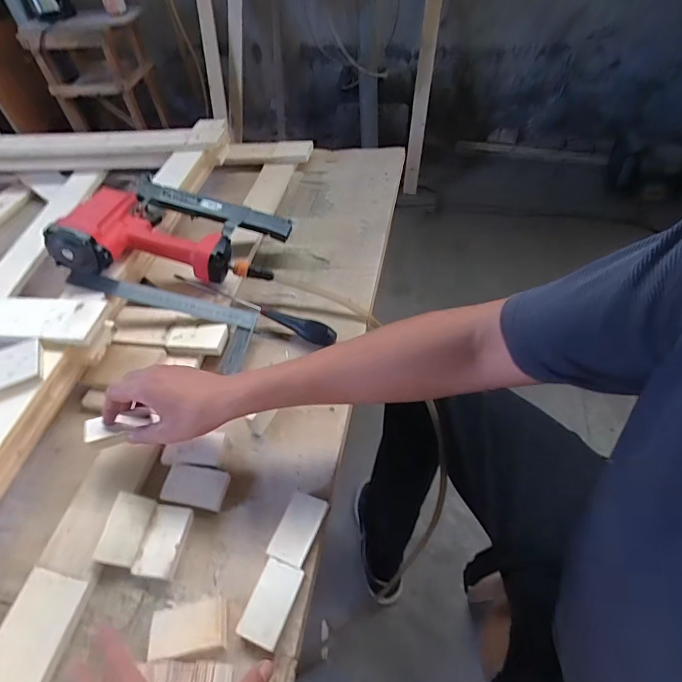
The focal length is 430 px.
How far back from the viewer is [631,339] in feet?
0.959

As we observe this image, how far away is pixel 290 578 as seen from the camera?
17.10 inches

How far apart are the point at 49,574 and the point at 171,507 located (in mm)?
135

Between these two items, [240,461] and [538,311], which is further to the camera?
[240,461]

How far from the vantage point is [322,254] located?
79.5 centimetres

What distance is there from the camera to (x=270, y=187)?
1.026 meters

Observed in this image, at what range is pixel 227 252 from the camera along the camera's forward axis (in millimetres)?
703

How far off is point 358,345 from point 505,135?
1848 millimetres

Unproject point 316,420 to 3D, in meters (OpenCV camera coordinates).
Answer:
(-0.032, 0.103, 0.566)

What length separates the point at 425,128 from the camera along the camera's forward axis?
1.765 metres

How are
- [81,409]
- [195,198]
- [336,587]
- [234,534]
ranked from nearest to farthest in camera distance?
1. [234,534]
2. [81,409]
3. [195,198]
4. [336,587]

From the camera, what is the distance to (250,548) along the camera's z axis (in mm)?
476

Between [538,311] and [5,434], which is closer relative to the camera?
[538,311]

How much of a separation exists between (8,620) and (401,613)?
79.1 centimetres

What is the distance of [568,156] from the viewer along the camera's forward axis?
5.802 ft

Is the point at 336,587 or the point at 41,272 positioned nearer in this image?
the point at 41,272

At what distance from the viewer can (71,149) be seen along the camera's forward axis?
1.080 meters

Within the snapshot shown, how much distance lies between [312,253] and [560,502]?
1.820 feet

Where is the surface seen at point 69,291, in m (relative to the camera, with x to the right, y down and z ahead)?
(-0.420, -0.077, 0.671)

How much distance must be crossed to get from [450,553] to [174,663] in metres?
0.815

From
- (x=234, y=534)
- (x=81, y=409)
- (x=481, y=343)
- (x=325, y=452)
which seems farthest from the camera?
(x=81, y=409)

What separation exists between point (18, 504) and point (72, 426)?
108 mm

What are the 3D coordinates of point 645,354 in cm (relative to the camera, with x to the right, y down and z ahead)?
(20.4, 0.9, 29.0)
